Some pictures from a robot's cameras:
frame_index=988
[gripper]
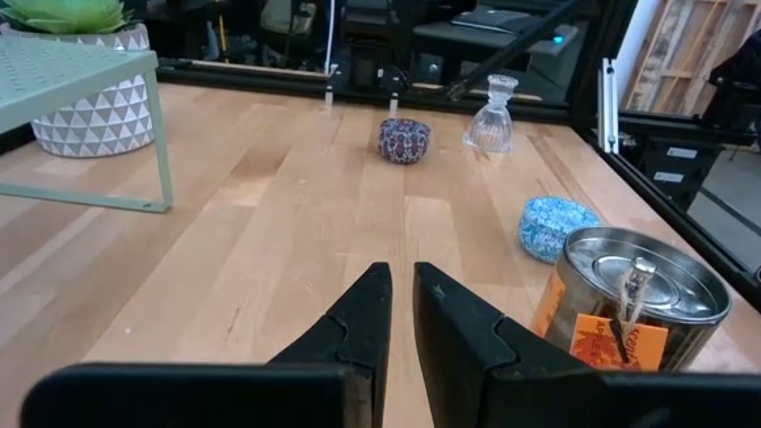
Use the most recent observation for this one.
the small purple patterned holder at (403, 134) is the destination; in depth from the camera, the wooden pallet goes closer
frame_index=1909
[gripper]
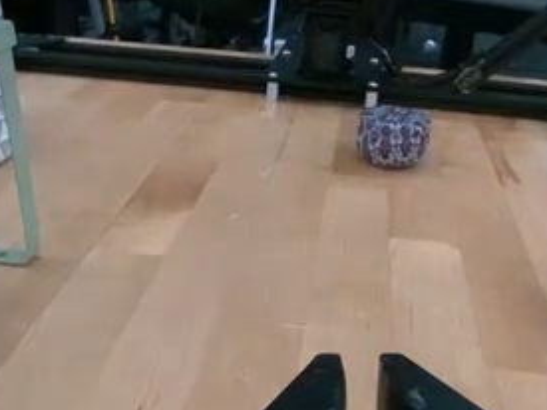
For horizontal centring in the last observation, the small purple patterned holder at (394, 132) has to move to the left.
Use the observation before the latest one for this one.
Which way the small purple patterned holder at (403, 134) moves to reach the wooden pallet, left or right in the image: right.
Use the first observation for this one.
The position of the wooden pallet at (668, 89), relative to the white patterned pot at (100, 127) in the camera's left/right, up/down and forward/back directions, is 2.817m to the right, 0.874m up and 2.996m forward.
